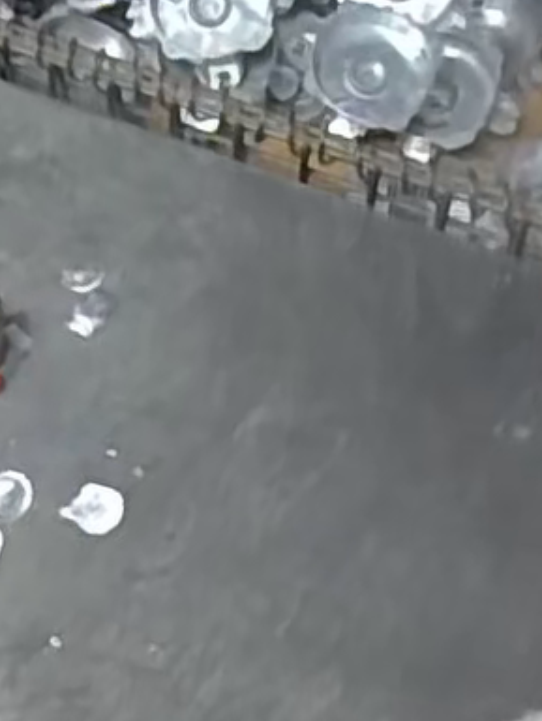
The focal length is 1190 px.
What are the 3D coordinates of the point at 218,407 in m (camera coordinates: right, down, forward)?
(-0.017, 0.014, 0.393)

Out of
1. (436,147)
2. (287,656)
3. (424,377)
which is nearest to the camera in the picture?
(287,656)

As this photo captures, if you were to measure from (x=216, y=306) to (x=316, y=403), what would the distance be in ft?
0.163

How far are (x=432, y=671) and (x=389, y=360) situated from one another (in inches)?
3.76

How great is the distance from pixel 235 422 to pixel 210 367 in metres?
0.022

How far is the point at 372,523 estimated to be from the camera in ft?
1.225

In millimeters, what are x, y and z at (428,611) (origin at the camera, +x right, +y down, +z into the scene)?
(45, 70, 362)

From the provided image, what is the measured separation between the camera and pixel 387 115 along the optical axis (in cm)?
121.7

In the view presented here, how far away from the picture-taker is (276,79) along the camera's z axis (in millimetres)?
1278

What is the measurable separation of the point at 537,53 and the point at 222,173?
3.043 feet

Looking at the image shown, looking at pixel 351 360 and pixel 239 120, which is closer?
pixel 351 360

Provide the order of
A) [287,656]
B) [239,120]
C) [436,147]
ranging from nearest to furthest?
[287,656], [239,120], [436,147]

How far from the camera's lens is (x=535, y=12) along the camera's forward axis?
1.252 meters

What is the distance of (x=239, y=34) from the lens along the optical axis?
1.189 meters

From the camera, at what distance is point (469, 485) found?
1.243 ft

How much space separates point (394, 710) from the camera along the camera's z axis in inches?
13.67

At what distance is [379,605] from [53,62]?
605 millimetres

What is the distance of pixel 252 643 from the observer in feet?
1.170

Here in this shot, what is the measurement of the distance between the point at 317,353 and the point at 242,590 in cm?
8.0

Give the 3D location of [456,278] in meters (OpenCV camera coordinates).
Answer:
(0.063, -0.029, 0.410)

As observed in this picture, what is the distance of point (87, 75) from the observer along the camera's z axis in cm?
85.3
